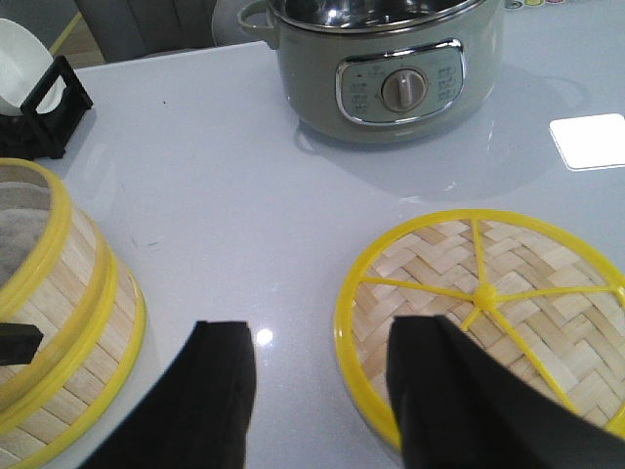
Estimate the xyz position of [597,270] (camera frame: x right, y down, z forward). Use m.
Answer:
(0.216, 0.035, 0.365)

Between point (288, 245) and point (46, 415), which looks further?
point (288, 245)

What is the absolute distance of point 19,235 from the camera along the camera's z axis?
0.391 metres

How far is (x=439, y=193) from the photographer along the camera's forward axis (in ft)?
1.557

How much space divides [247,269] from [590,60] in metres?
0.477

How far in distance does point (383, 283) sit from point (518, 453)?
0.322 m

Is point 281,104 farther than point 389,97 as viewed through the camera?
Yes

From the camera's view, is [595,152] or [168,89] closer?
[595,152]

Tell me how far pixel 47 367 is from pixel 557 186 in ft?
1.477

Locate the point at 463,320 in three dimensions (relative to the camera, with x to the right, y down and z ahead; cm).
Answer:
(10.7, 6.8, 33.5)

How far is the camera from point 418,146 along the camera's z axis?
52.7cm

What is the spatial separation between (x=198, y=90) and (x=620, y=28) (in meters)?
0.558

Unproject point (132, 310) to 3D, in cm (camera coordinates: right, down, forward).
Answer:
(-14.9, 7.3, 40.7)

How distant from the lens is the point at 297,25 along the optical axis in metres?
0.452

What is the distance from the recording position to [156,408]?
0.075 meters

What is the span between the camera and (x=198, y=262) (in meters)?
0.465

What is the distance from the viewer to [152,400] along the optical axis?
0.254 ft

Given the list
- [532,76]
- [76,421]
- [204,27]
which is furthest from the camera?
[204,27]

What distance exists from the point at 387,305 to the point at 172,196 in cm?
28.6

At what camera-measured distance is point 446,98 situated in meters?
0.464

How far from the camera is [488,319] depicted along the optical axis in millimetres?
332

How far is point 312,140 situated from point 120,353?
1.018ft

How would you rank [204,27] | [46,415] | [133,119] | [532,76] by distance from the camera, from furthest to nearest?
[204,27] → [133,119] → [532,76] → [46,415]
